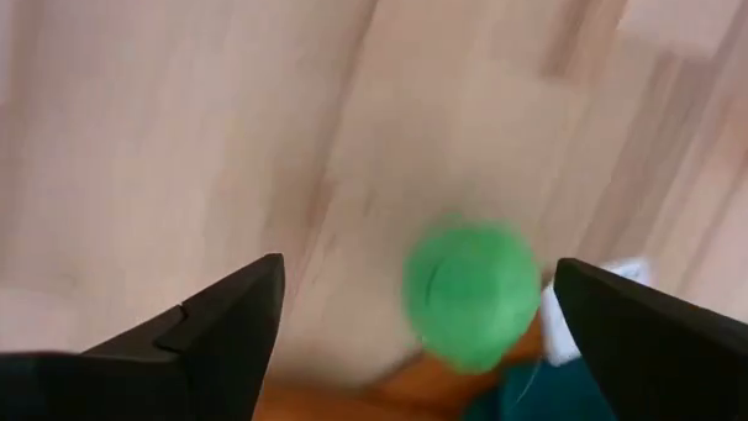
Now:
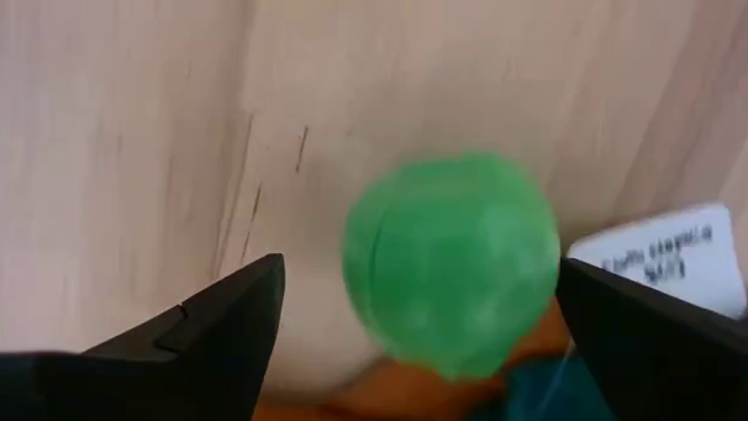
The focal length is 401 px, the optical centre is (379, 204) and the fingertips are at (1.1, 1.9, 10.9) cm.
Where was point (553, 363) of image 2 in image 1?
[532, 366]
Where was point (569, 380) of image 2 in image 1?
[542, 379]
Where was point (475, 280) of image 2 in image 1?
[488, 302]
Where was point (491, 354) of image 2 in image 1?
[492, 356]
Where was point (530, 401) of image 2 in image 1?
[515, 394]
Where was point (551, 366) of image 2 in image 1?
[530, 368]
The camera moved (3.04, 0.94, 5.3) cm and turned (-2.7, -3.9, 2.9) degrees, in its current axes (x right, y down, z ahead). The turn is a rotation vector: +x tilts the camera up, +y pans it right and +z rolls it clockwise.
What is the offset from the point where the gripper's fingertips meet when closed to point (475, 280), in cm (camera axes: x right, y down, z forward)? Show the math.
In image 1: (488, 302)
Lens distortion: small
With the camera's turn undone = (488, 302) rotated by (2.7, 3.9, -2.9) degrees = (521, 278)
Shift in x = 521 − 475 = 46 px
Pixels from centre = 521 − 379 = 142 px
Depth = (focal length × move right − pixels from centre × move ahead) ÷ shift = (401 × 3.04 − 142 × 5.3) ÷ 46 = (1219.04 − 752.6) ÷ 46 = 466.44 ÷ 46 = 10.1 cm
Right of the camera = (x − centre x) × depth ÷ focal length = (475 − 379) × 10.1 ÷ 401 = 2.4 cm
Down from the camera = (y − centre y) × depth ÷ focal length = (280 − 204) × 10.1 ÷ 401 = 1.9 cm
Offset = (right, down, depth) − fingertips = (2.4, 1.9, 10.1) − (1.1, 1.9, 10.9) = (1.3, 0.0, -0.8) cm
Between the fingers? yes
